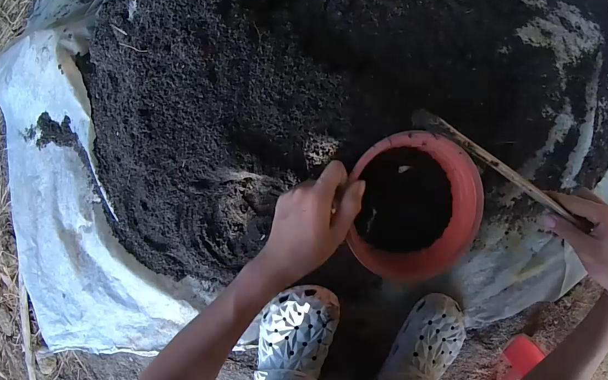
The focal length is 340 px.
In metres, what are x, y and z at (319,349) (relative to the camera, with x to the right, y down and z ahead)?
(0.015, 0.238, 0.472)

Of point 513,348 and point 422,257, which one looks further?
point 513,348

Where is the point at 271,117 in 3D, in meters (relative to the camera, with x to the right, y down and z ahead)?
(-0.043, -0.090, 0.421)

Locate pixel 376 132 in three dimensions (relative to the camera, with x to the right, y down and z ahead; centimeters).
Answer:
(9.5, -7.8, 44.7)

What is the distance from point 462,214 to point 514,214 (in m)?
0.185

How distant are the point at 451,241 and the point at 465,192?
66mm

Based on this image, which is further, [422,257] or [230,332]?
[422,257]

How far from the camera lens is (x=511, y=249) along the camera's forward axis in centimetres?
50.2

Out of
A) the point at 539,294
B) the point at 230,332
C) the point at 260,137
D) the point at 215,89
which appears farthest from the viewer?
the point at 539,294

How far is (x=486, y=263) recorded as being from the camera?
50.4 cm

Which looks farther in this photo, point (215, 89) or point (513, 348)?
point (513, 348)

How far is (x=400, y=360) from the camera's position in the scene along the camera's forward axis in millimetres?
475

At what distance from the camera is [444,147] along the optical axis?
37.1 centimetres

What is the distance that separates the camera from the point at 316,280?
0.537 meters

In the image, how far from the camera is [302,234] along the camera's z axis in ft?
1.099

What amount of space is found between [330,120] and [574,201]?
31.4cm

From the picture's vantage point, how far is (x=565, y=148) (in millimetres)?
474

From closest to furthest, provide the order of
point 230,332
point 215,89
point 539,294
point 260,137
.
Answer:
point 230,332 < point 215,89 < point 260,137 < point 539,294

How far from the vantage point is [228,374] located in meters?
0.553

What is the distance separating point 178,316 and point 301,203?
35.7 cm

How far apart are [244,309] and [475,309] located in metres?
0.411

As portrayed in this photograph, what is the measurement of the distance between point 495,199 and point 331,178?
32.5 cm

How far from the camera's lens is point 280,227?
0.358m
